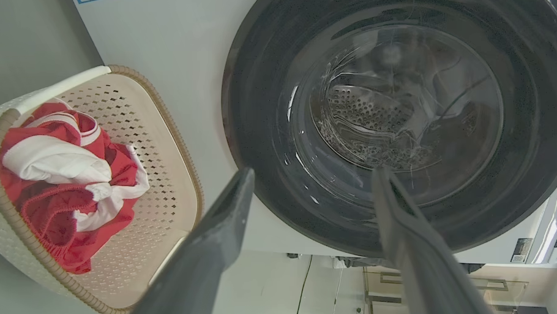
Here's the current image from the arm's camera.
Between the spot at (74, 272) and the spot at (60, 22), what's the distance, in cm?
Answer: 36 cm.
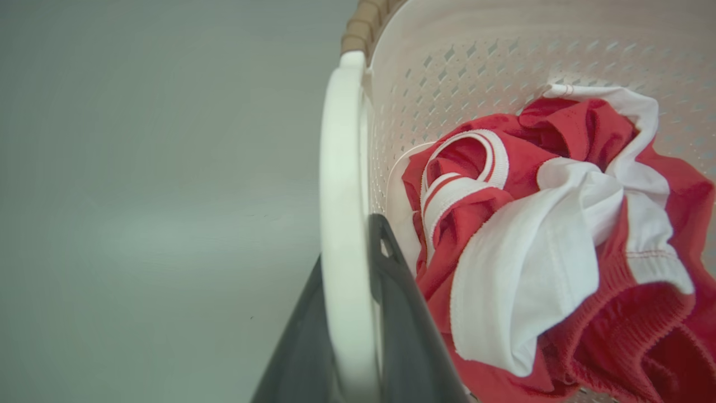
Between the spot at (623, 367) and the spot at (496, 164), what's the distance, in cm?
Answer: 12 cm.
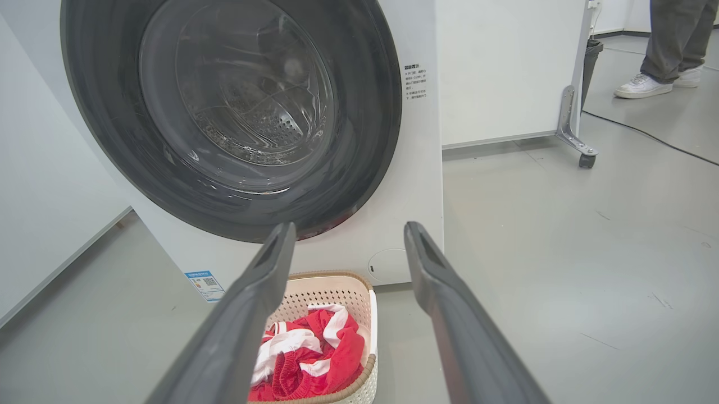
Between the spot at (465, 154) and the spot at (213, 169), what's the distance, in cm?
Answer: 102 cm.
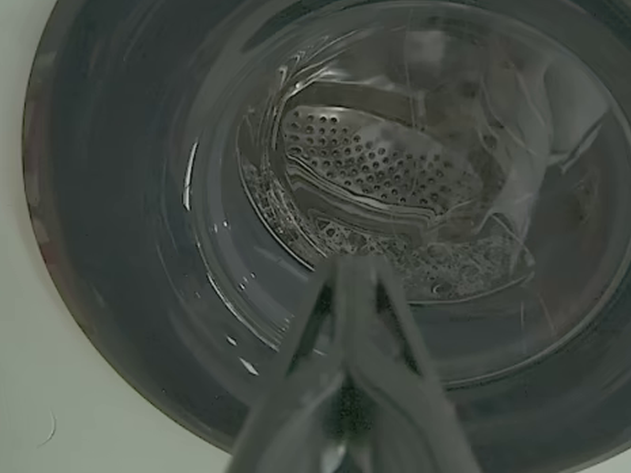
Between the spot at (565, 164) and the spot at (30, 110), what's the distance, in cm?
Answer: 33 cm.
